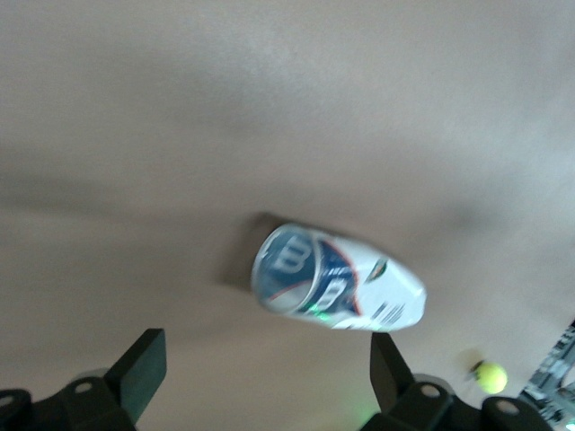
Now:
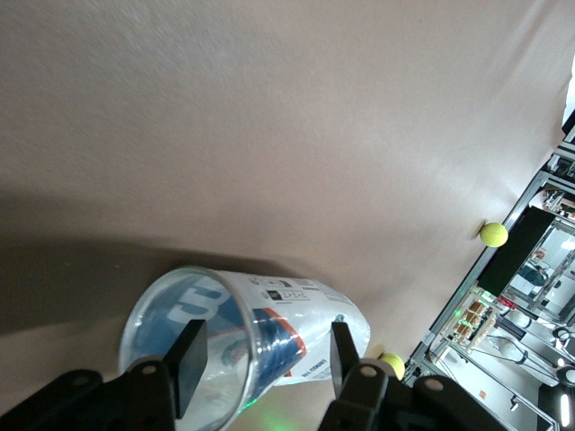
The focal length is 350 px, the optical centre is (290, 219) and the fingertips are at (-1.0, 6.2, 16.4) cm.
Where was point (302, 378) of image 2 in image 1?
[371, 321]
